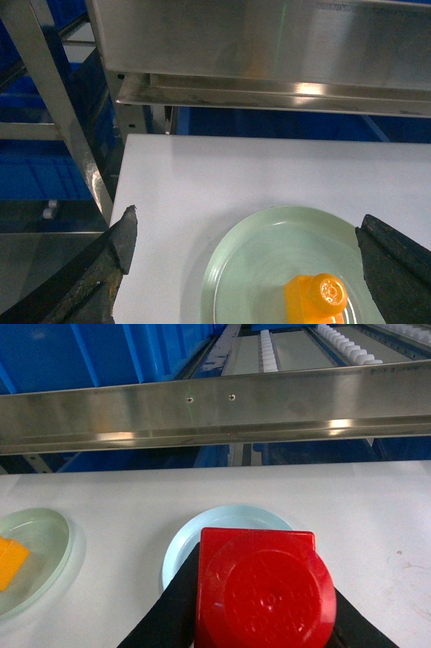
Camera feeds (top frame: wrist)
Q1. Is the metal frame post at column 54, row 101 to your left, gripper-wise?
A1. Yep

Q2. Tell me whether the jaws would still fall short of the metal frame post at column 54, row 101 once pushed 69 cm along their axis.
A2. Nope

